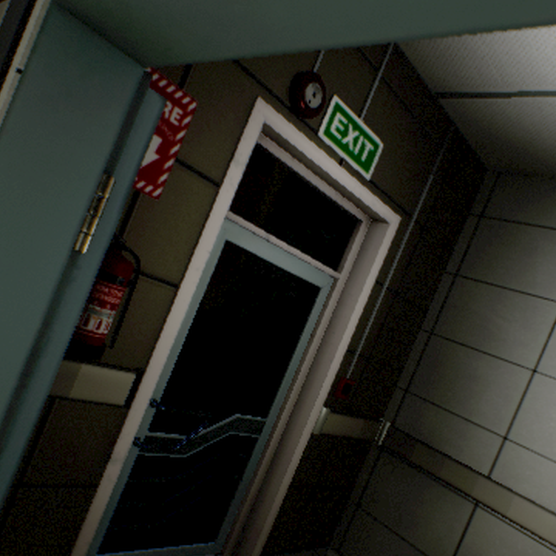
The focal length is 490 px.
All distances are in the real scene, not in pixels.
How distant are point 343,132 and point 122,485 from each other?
221 cm

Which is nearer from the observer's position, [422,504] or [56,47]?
[56,47]

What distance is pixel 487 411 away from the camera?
323 centimetres

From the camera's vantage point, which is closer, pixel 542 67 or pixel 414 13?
pixel 414 13

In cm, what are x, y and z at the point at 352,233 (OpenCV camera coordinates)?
(50, -27, 326)

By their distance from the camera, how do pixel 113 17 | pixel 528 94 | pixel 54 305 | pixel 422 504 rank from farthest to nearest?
pixel 422 504, pixel 528 94, pixel 54 305, pixel 113 17

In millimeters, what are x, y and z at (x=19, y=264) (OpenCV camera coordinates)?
(-531, -19, 1077)

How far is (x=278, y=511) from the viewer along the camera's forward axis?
3182 millimetres

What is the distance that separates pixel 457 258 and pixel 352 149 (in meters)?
1.48

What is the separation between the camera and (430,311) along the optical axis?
379cm

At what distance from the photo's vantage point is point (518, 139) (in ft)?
10.5

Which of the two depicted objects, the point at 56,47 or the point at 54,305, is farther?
the point at 54,305

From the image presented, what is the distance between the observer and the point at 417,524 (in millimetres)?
3284

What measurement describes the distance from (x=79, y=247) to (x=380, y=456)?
3.16 meters

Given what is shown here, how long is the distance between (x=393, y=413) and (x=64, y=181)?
320cm

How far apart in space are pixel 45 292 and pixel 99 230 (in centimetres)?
20

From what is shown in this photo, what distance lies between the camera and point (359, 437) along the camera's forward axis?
351 centimetres

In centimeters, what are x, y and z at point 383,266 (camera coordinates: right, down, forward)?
(72, -6, 330)

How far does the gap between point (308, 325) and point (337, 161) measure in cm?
102

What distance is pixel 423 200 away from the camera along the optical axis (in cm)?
341

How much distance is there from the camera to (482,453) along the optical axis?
3157mm

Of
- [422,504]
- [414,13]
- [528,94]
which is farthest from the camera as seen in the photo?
[422,504]

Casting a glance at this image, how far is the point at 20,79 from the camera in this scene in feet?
3.35
